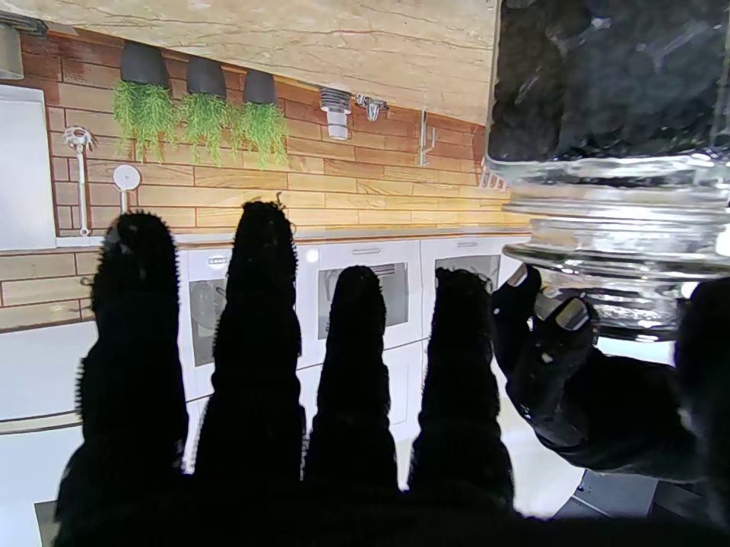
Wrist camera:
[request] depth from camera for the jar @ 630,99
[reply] Approximately 16.7 centimeters
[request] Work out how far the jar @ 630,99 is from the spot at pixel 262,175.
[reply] Approximately 51.5 centimeters
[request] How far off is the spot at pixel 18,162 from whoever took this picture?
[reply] Approximately 41.4 centimeters
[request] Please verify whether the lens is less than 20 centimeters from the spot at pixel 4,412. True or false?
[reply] False
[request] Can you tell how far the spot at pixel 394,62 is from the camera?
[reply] Approximately 43.7 centimeters
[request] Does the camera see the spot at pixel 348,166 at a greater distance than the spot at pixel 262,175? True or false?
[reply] True
